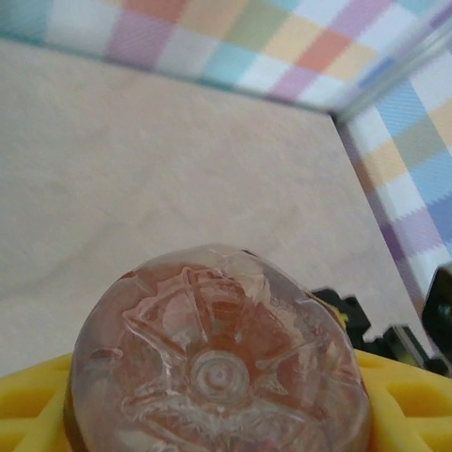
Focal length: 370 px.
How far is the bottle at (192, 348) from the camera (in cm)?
7.1
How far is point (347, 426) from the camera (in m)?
0.061
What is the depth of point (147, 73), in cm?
63.8
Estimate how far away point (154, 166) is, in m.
0.532
